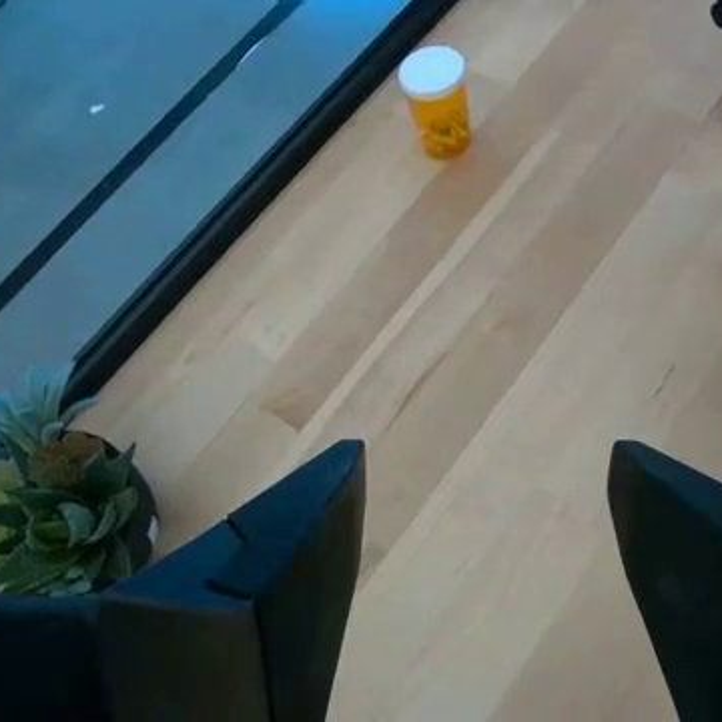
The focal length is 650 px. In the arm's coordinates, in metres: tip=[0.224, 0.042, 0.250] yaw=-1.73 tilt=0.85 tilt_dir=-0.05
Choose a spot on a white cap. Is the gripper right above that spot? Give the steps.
White cap: at (432, 71)
Spot straight below the gripper: (514, 642)
Error right in the picture ≈ -0.030 m
Error up in the picture ≈ 0.351 m
Picture right, in the arm's axes = (cos(yaw), sin(yaw)) = (cos(-1.73), sin(-1.73)) = (-0.159, -0.987)
Picture up, in the arm's axes = (-sin(yaw), cos(yaw)) = (0.987, -0.159)
Move = error right × picture right + error up × picture up = -0.030 × (-0.159, -0.987) + 0.351 × (0.987, -0.159) = (0.351, -0.026) m
Target = tip + move = (0.224, 0.042) + (0.351, -0.026) = (0.575, 0.016) m
Length of the move = √(0.351² + (-0.026)²) = 0.352 m
Lined up (within 0.02 m)? 0.352 ≥ 0.02, so no
